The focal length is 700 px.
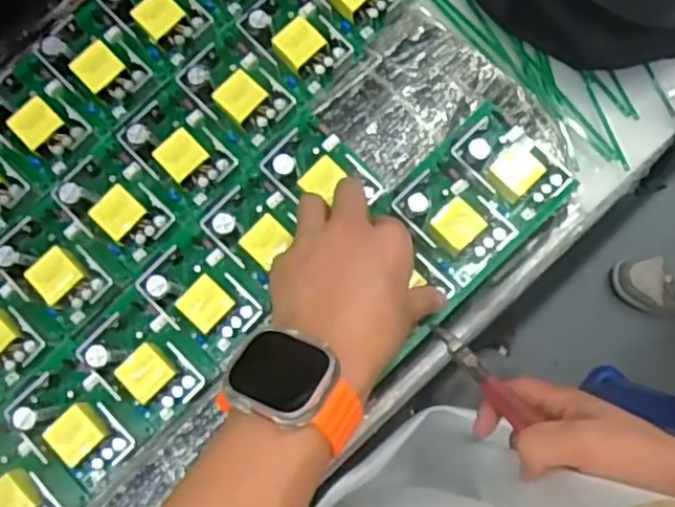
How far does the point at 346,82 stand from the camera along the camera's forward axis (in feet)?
1.71

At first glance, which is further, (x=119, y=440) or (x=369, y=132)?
(x=369, y=132)

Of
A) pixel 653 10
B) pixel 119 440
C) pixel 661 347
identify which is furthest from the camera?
pixel 661 347

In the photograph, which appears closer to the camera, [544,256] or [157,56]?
[157,56]

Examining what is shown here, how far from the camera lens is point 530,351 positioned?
1.40 meters

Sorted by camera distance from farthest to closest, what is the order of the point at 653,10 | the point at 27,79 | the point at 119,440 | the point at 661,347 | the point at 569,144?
the point at 661,347
the point at 569,144
the point at 653,10
the point at 27,79
the point at 119,440

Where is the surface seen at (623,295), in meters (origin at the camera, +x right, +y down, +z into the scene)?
(0.568, 0.084, 1.387)

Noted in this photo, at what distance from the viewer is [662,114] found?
0.64 metres

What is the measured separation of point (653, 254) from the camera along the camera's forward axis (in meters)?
1.37

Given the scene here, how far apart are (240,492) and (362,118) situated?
30.8cm

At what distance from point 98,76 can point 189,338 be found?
0.20m

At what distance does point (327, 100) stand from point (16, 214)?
0.768ft

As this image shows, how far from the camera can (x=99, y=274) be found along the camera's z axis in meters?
0.47

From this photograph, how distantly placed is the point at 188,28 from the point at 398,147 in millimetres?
174

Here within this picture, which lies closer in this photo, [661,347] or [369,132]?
[369,132]

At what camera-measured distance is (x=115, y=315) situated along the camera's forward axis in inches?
18.34

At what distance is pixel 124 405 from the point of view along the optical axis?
0.46 metres

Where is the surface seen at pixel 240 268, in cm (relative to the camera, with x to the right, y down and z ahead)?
(-6.6, 1.0, 47.6)

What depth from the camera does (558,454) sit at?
1.340 ft

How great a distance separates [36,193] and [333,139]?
0.697 feet

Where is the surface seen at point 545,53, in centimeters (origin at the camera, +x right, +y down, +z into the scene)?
(19.4, -18.6, 65.0)

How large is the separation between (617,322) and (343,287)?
3.870ft

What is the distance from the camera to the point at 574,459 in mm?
403
